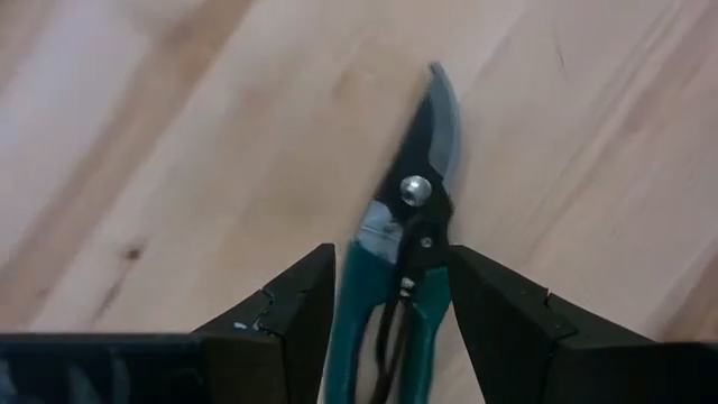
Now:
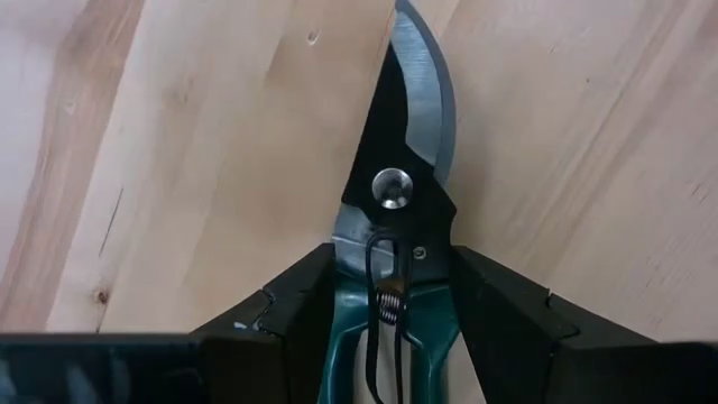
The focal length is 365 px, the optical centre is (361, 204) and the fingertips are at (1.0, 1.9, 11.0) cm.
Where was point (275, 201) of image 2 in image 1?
[310, 194]
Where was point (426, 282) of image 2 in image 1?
[430, 266]
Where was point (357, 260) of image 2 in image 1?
[376, 246]
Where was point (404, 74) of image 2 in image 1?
[434, 110]
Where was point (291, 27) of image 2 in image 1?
[355, 63]
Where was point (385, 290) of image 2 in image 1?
[401, 274]
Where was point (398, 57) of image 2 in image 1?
[431, 100]
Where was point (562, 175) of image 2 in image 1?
[539, 195]
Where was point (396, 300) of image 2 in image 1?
[411, 282]
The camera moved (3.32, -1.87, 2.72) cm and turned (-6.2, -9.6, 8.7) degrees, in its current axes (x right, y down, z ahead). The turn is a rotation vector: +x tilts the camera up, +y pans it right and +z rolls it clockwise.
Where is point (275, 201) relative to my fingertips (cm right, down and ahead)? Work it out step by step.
Match in image 1: (310, 194)
Lens distortion: small
Without the rotation = (310, 194) rotated by (6.2, 9.6, -8.7) degrees = (367, 158)
Shift in x = 367 − 275 = 92 px
Pixels from centre = 367 − 361 = 6 px
Depth = (focal length × move right − pixels from centre × move ahead) ÷ shift = (365 × 3.32 − 6 × 2.72) ÷ 92 = (1211.8 − 16.32) ÷ 92 = 1195.48 ÷ 92 = 13.0 cm
Right of the camera = (x − centre x) × depth ÷ focal length = (275 − 361) × 13.0 ÷ 365 = -3.1 cm
Down from the camera = (y − centre y) × depth ÷ focal length = (201 − 204) × 13.0 ÷ 365 = -0.1 cm
From the fingertips = (right, down, depth) − fingertips = (-3.1, -0.1, 13.0) − (1.0, 1.9, 11.0) = (-4.1, -2.0, 2.0) cm
Between the fingers? no
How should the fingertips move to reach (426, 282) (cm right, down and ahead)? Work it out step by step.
Match in image 1: (430, 266)
Lens distortion: small
Without the rotation = (430, 266) rotated by (6.2, 9.6, -8.7) degrees = (501, 212)
Shift in x = 501 − 426 = 75 px
Pixels from centre = 501 − 361 = 140 px
Depth = (focal length × move right − pixels from centre × move ahead) ÷ shift = (365 × 3.32 − 140 × 2.72) ÷ 75 = (1211.8 − 380.8) ÷ 75 = 831 ÷ 75 = 11.1 cm
Right of the camera = (x − centre x) × depth ÷ focal length = (426 − 361) × 11.1 ÷ 365 = 2.0 cm
Down from the camera = (y − centre y) × depth ÷ focal length = (282 − 204) × 11.1 ÷ 365 = 2.4 cm
From the fingertips = (right, down, depth) − fingertips = (2.0, 2.4, 11.1) − (1.0, 1.9, 11.0) = (1.0, 0.5, 0.1) cm
Between the fingers? yes
